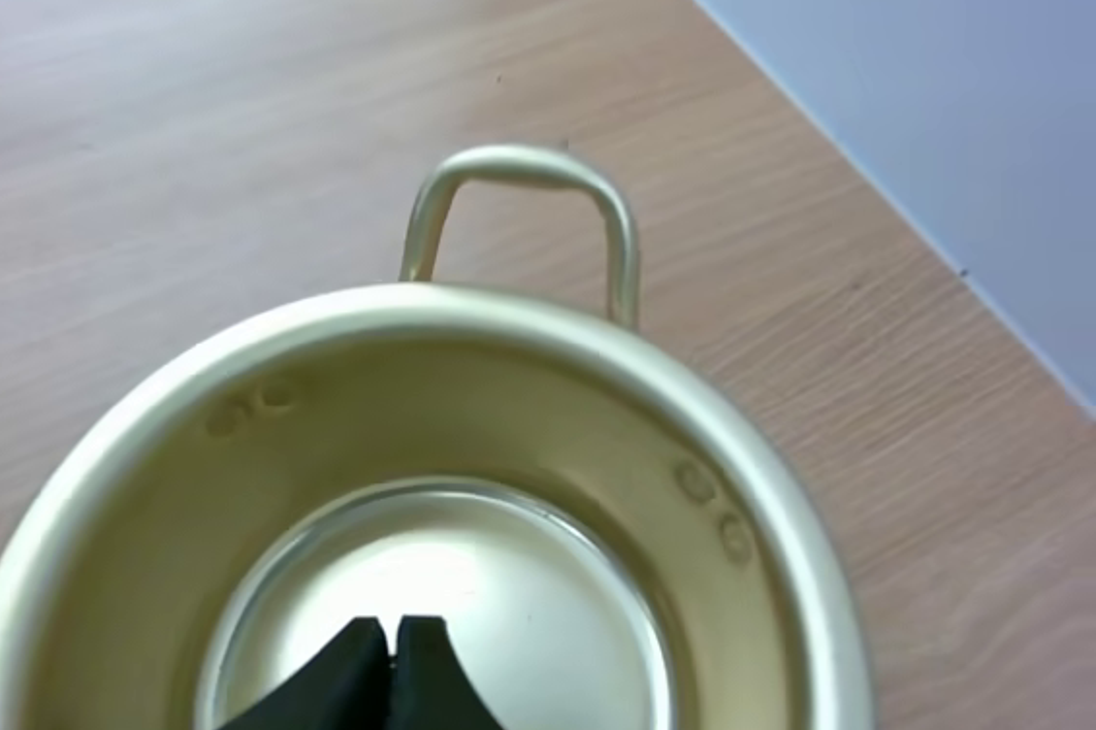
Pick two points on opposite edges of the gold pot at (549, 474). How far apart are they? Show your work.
Real size ≈ 15.4 cm
Edges: (47, 483), (827, 539)
Size in pixels = √((827 - 47)² + (539 - 483)²) = 782 px
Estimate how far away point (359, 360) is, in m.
0.169
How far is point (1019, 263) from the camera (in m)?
0.234
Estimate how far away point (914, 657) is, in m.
0.199
